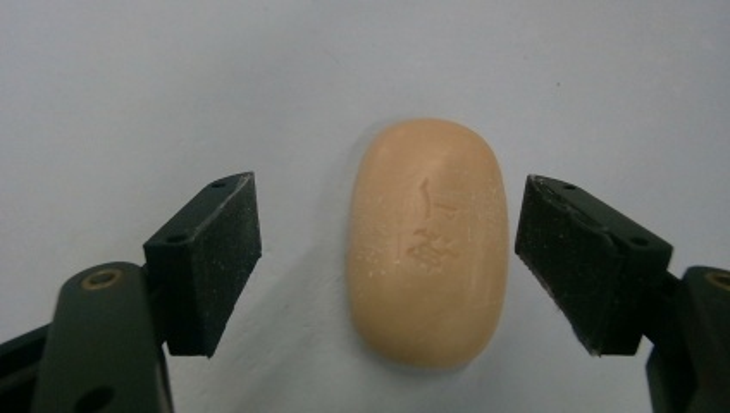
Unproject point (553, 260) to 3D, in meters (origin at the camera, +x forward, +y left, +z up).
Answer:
(0.089, -0.045, -0.013)

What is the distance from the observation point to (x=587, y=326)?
0.078 meters

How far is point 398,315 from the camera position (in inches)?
4.86

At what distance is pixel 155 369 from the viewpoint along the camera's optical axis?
51 millimetres

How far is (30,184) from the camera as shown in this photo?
15.2 cm

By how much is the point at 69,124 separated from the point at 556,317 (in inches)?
8.65

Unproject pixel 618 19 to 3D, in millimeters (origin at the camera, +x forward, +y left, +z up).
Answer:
(188, -130, 95)

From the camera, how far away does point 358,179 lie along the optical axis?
0.472 feet

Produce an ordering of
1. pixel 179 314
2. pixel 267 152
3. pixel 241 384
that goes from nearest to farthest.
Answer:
pixel 179 314 < pixel 241 384 < pixel 267 152

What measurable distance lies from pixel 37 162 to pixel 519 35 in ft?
0.743

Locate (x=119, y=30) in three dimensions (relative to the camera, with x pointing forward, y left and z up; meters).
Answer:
(0.175, 0.115, 0.083)

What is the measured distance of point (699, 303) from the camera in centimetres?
6.1

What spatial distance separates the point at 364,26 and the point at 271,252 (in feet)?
0.384

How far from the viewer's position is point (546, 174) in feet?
0.539

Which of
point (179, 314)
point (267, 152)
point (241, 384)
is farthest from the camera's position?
point (267, 152)

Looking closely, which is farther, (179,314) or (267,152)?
(267,152)

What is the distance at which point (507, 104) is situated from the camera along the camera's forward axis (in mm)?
173

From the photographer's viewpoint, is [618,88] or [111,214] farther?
[618,88]

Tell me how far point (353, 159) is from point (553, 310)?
0.102 metres

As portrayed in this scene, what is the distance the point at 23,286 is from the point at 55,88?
8.7cm

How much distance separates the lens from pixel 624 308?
71 millimetres

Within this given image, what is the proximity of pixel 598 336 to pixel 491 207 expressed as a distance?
6.6 centimetres
